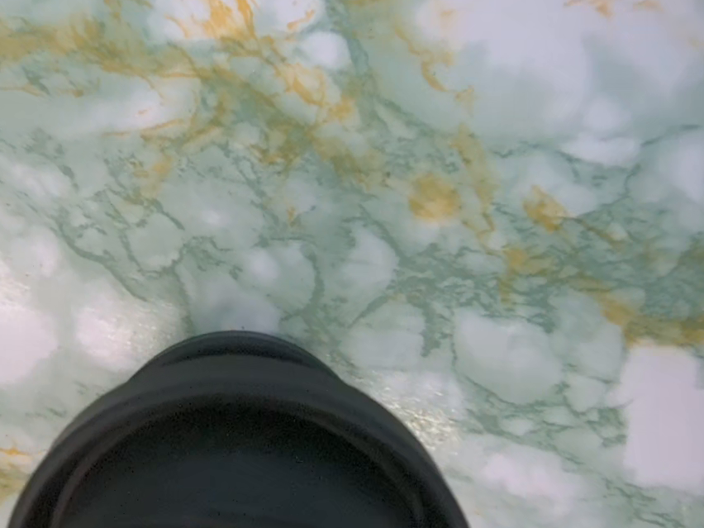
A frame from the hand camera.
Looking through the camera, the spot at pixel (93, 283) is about 0.159 metres away.
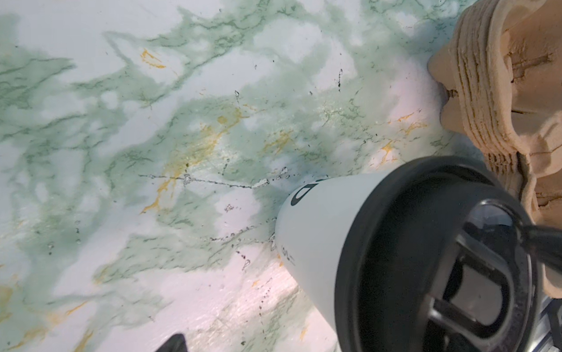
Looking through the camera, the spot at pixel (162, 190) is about 0.172 metres away.
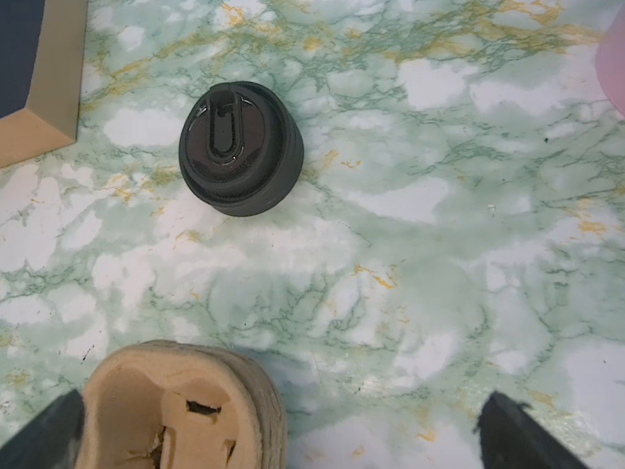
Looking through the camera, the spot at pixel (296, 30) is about 0.340 metres away.
